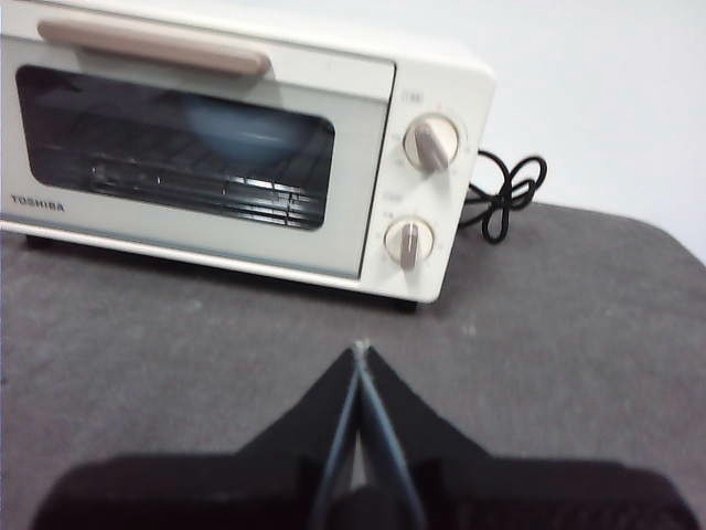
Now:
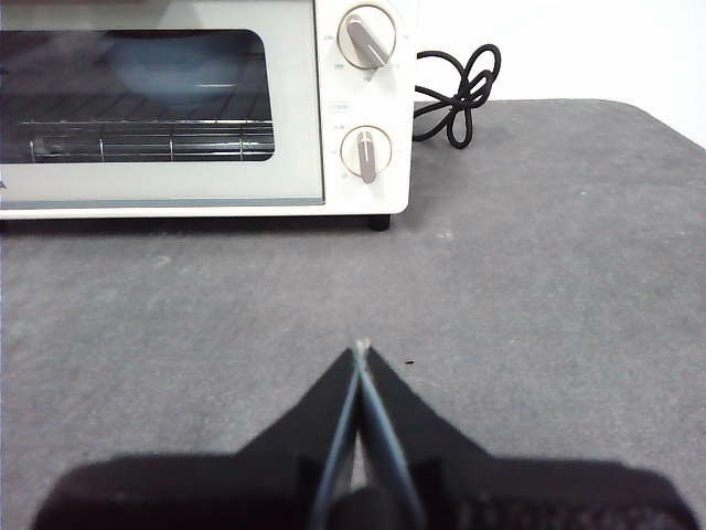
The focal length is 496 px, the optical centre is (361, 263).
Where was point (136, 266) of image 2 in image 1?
[167, 307]
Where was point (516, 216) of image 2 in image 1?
[540, 324]
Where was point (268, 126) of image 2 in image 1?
[319, 198]
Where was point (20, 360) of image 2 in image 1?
[41, 383]
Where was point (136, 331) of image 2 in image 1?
[157, 375]
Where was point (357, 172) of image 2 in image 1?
[397, 259]
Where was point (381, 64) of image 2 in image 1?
[439, 168]
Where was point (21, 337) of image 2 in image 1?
[47, 359]
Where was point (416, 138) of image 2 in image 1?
hidden
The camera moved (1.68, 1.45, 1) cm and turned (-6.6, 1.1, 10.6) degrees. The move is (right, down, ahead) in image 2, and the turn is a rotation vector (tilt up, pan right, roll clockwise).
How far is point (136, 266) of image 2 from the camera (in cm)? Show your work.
Match in image 1: (167, 307)
Lens distortion: small
With the camera's turn undone = (167, 307) rotated by (6.6, -1.1, -10.6) degrees = (164, 286)
Shift in x = 164 - 136 = 28 px
Pixels from centre = 164 - 361 = -197 px
Depth = (focal length * move right - pixels from centre * move ahead) / shift = (496 * 1.68 - (-197) * 1) / 28 = (833.28 - (-197)) / 28 = 1030.28 / 28 = 36.8 cm
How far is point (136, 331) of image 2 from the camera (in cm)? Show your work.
Match in image 1: (157, 375)
Lens distortion: small
With the camera's turn undone = (157, 375) rotated by (6.6, -1.1, -10.6) degrees = (169, 353)
Shift in x = 169 - 136 = 33 px
Pixels from centre = 169 - 361 = -192 px
Depth = (focal length * move right - pixels from centre * move ahead) / shift = (496 * 1.68 - (-192) * 1) / 33 = (833.28 - (-192)) / 33 = 1025.28 / 33 = 31.1 cm
